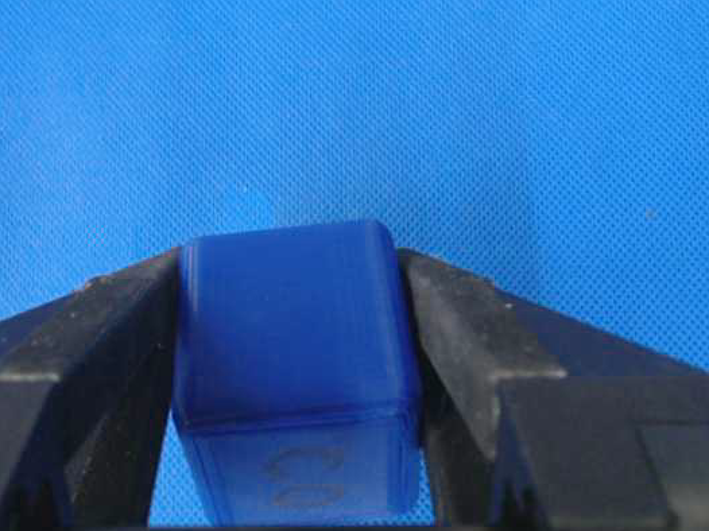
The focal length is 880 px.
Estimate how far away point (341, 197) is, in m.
0.211
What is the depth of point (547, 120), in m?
0.209
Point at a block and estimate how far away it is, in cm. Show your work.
Location: (294, 338)
Edge pixels: (176, 375), (417, 371)
Span in the image = sqrt((417 - 176)^2 + (375 - 371)^2) = 241 px
Physical span: about 3.6 cm
Depth = focal length * physical span / span in the image = 880 * 3.6 / 241 = 13.1 cm
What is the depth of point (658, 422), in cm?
8.0
